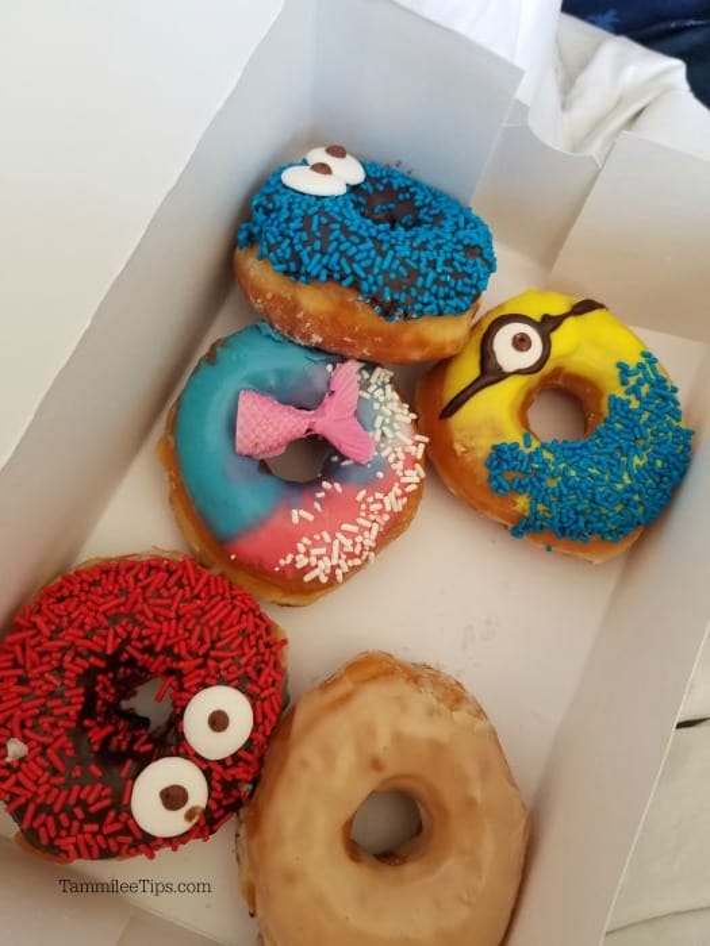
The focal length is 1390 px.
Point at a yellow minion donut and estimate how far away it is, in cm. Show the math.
Pixel: (557, 473)
Opposite edges: (465, 346), (657, 514)
Apparent span = sqrt((657 - 465)^2 + (514 - 346)^2) = 255 px
Actual span: about 9.1 cm
Depth = focal length * actual span / apparent span = 1390 * 9.1 / 255 = 49.6 cm
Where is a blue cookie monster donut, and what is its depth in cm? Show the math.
Pixel: (363, 256)
Opposite edges: (238, 231), (487, 280)
Apparent span = sqrt((487 - 238)^2 + (280 - 231)^2) = 254 px
Actual span: about 8.6 cm
Depth = focal length * actual span / apparent span = 1390 * 8.6 / 254 = 47.1 cm
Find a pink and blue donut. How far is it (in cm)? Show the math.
Pixel: (273, 506)
Opposite edges: (203, 357), (360, 568)
Apparent span = sqrt((360 - 203)^2 + (568 - 357)^2) = 263 px
Actual span: about 9.0 cm
Depth = focal length * actual span / apparent span = 1390 * 9.0 / 263 = 47.6 cm
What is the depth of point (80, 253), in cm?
39.7
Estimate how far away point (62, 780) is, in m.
0.431
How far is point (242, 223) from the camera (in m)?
0.487
